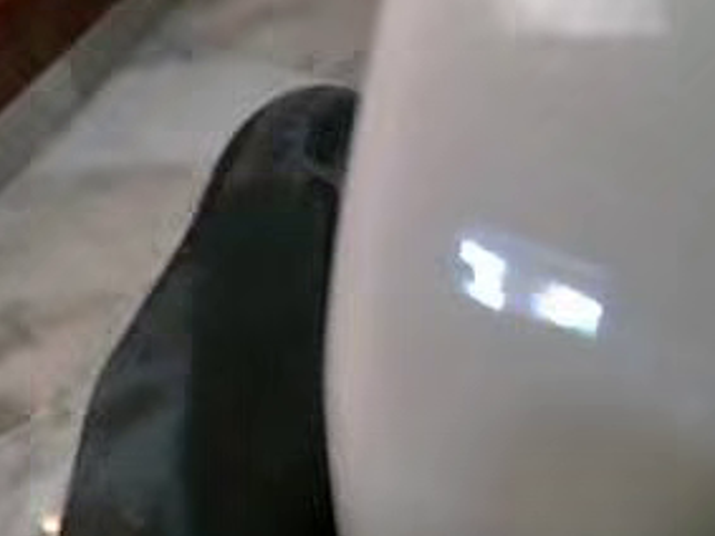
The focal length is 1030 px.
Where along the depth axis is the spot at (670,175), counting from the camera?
The estimated depth of the spot at (670,175) from the camera is 6.2 centimeters.
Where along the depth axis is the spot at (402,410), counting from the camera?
The estimated depth of the spot at (402,410) from the camera is 7.5 centimeters.
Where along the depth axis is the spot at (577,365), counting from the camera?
The estimated depth of the spot at (577,365) from the camera is 6.9 centimeters.
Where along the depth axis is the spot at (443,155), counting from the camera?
The estimated depth of the spot at (443,155) from the camera is 6.9 centimeters.
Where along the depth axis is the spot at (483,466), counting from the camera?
The estimated depth of the spot at (483,466) from the camera is 7.4 centimeters.
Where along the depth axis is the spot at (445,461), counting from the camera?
The estimated depth of the spot at (445,461) from the camera is 7.5 centimeters.
